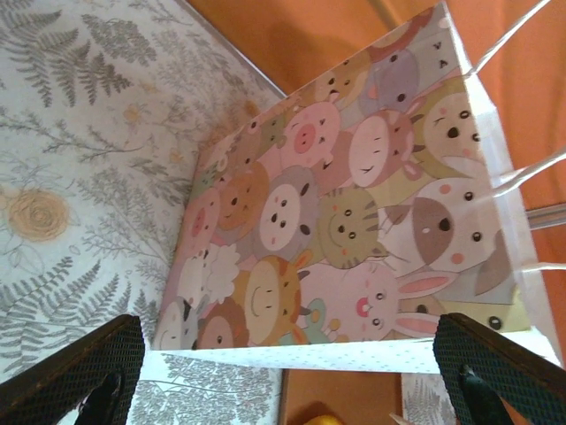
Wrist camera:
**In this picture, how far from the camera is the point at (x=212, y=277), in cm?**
27.0

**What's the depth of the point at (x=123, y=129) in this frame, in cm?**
32.5

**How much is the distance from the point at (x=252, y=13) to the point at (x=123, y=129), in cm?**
27.2

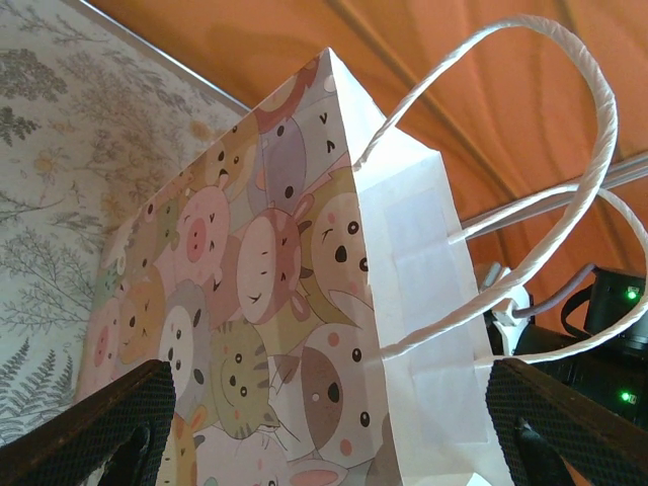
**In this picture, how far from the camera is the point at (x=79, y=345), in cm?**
30.4

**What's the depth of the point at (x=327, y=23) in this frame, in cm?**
49.1

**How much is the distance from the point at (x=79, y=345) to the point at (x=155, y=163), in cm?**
19.6

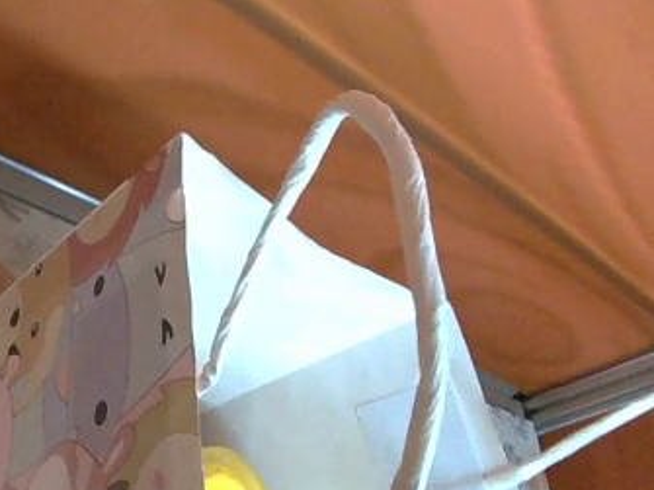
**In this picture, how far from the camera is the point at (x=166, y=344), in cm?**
17.0

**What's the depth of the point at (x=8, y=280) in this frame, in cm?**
44.7

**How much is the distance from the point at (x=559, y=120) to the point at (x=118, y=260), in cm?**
42.7

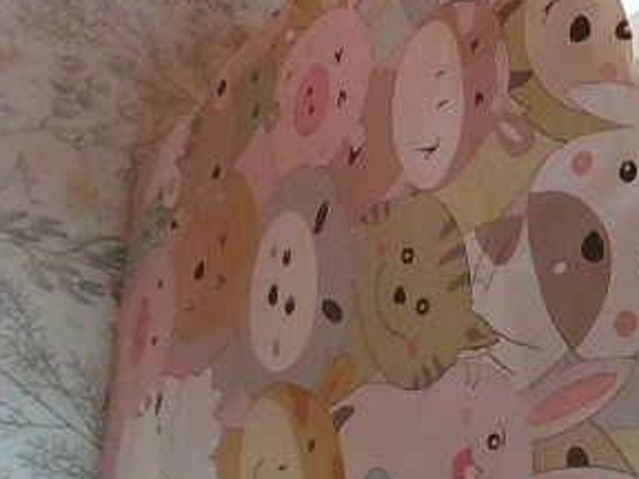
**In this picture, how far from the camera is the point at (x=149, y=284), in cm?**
35.0

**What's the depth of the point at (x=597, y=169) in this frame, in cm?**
17.9

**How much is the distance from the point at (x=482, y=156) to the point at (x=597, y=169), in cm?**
3.4

